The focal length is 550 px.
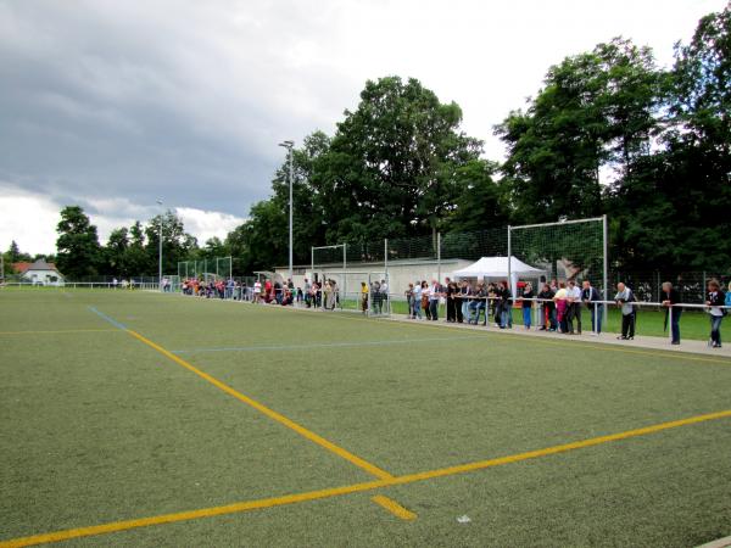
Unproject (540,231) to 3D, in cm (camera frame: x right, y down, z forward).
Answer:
(587, -141, 1858)

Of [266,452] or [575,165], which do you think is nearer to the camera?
[266,452]

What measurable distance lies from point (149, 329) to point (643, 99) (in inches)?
1051

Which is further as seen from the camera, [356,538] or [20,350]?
[20,350]

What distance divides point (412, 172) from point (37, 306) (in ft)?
112

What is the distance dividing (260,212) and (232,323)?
51036 mm

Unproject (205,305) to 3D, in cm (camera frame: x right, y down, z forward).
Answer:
(-960, 186, 3316)

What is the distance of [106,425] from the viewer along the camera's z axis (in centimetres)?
564

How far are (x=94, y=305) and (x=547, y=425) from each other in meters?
31.1

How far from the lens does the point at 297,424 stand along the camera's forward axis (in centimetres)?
573

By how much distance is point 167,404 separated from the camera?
6625 millimetres

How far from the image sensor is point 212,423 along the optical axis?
5.77 meters

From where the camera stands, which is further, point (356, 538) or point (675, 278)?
point (675, 278)

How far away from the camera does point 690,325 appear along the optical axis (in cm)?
1908

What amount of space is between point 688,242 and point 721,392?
22612 mm

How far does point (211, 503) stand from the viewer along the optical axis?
3.64m

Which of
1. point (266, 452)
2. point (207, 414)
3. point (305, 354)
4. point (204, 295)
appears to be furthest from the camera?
point (204, 295)

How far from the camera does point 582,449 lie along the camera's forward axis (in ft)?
15.9

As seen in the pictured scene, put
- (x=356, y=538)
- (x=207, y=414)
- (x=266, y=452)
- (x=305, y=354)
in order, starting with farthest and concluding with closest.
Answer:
(x=305, y=354)
(x=207, y=414)
(x=266, y=452)
(x=356, y=538)

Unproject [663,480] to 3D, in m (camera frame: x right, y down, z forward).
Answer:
(2.20, 1.52, 4.08)

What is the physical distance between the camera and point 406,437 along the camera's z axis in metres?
5.21

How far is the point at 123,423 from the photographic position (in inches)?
226

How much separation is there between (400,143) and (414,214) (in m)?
6.93
